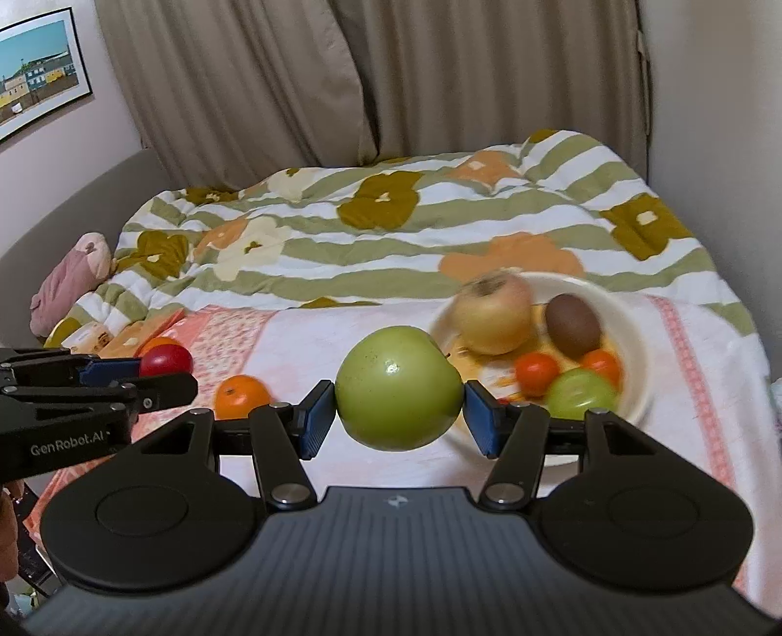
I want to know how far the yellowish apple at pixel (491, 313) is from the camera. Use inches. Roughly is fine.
Somewhere near 11in.

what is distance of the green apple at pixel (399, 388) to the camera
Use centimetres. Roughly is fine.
Around 12cm.

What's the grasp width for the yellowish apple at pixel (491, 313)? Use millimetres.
About 67mm.

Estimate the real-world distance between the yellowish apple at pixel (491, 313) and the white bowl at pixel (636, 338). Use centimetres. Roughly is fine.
approx 13cm

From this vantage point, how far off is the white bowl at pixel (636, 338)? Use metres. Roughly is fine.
Its depth is about 0.26m.

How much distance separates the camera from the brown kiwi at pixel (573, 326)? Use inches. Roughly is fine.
It's 11in away.

